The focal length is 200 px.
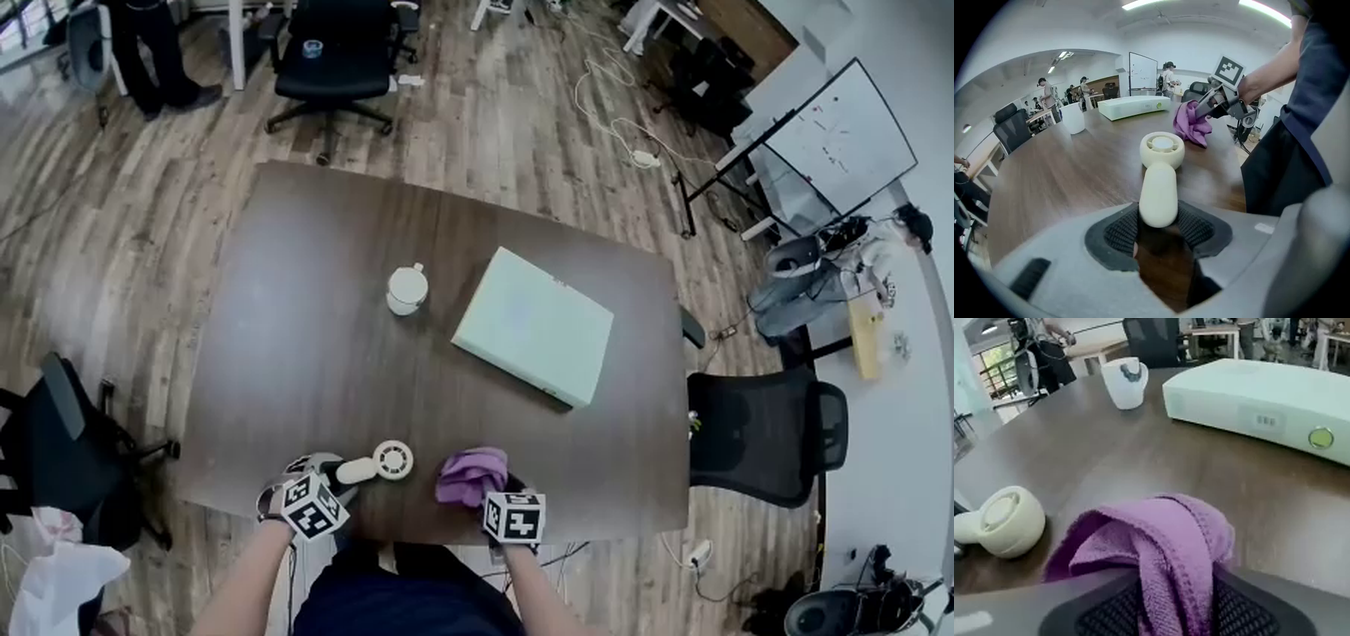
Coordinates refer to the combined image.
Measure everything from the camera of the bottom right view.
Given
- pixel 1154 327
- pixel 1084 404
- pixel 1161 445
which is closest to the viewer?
pixel 1161 445

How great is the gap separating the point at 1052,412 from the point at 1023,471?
25.3 cm

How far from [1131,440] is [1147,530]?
22.6cm

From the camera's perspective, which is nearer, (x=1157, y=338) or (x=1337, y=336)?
(x=1157, y=338)

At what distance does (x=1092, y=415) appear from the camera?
410mm

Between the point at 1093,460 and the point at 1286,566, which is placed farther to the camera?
the point at 1093,460

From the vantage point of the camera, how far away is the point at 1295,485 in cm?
17.2

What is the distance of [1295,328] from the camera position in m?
2.965

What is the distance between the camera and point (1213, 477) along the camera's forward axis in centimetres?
20.8

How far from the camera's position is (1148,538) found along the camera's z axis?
9.1cm

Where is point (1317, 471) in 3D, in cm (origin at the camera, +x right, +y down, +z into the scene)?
(18.9, -0.5, 17.7)

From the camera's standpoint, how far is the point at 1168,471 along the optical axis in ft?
0.760

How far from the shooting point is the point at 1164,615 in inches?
3.29

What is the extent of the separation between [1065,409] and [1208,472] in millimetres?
424

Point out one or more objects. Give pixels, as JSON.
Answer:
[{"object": "fan", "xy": [997, 523]}]

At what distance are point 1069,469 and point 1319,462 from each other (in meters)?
0.331

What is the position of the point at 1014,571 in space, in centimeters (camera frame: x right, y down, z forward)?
(-13.8, 9.3, 17.0)

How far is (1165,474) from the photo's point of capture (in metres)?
0.227
